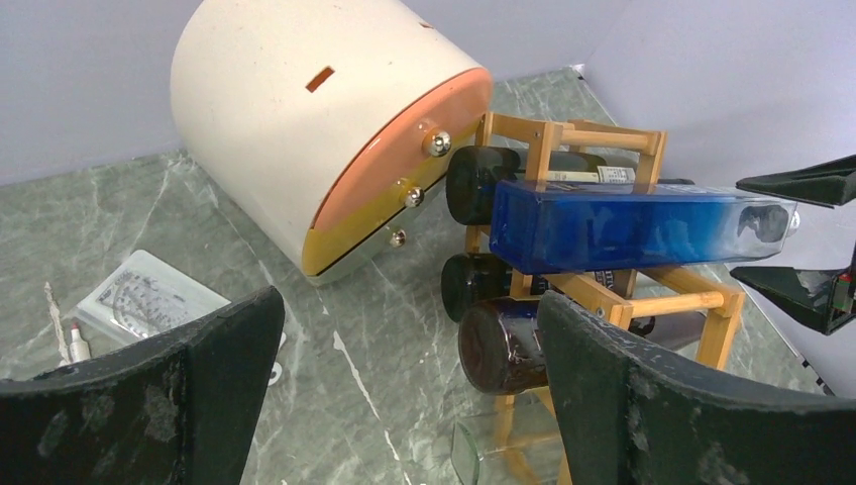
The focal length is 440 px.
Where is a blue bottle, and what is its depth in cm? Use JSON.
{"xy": [568, 227], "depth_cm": 30.3}
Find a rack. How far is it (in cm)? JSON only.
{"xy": [709, 295], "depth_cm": 32.1}
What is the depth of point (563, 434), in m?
0.122
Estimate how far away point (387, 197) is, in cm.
37.1
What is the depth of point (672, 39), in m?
0.696
